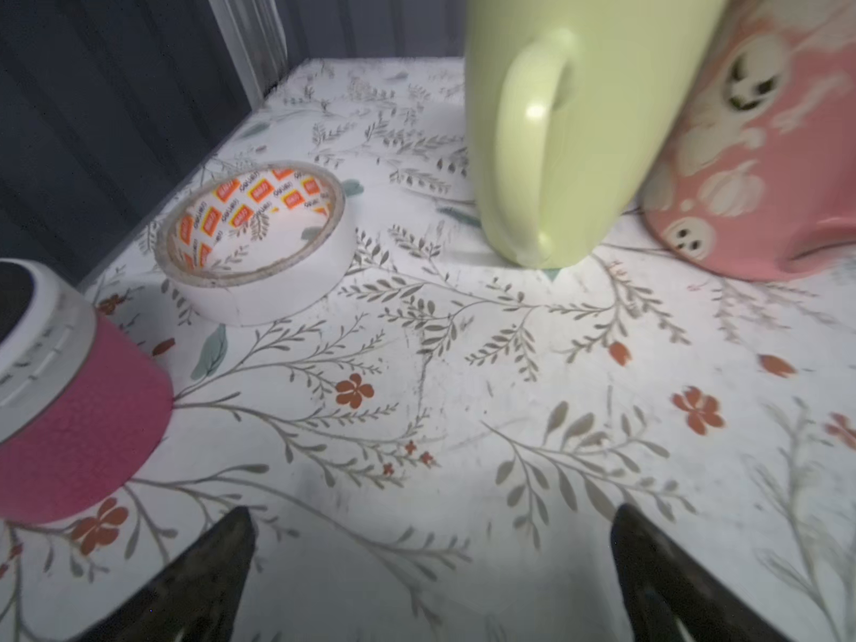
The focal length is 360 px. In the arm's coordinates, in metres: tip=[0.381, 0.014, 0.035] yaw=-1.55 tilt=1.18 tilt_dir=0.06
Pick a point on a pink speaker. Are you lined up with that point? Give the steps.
Pink speaker: pixel (29, 400)
Where the gripper would land if it went straight down: (434, 547)
Offset right in the picture ≈ -0.104 m
Offset up in the picture ≈ 0.025 m
Picture right, in the arm's axes = (cos(yaw), sin(yaw)) = (cos(-1.55), sin(-1.55)) = (0.021, -1.000)
Picture up, in the arm's axes = (-sin(yaw), cos(yaw)) = (1.000, 0.021)
Move = offset right × picture right + offset up × picture up = -0.104 × (0.021, -1.000) + 0.025 × (1.000, 0.021) = (0.023, 0.105) m
Goal = tip + move = (0.381, 0.014) + (0.023, 0.105) = (0.404, 0.119) m
Distance to move = √(0.023² + 0.105²) = 0.107 m
Lined up (within 0.02 m)? 0.107 ≥ 0.02, so no
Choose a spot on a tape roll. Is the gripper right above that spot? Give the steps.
Tape roll: pixel (256, 238)
Where the gripper would land if it went straight down: (434, 547)
Offset right in the picture ≈ -0.099 m
Offset up in the picture ≈ 0.143 m
Picture right, in the arm's axes = (cos(yaw), sin(yaw)) = (cos(-1.55), sin(-1.55)) = (0.021, -1.000)
Picture up, in the arm's axes = (-sin(yaw), cos(yaw)) = (1.000, 0.021)
Move = offset right × picture right + offset up × picture up = -0.099 × (0.021, -1.000) + 0.143 × (1.000, 0.021) = (0.141, 0.102) m
Goal = tip + move = (0.381, 0.014) + (0.141, 0.102) = (0.522, 0.116) m
Distance to move = √(0.141² + 0.102²) = 0.174 m
Lined up (within 0.02 m)? 0.174 ≥ 0.02, so no
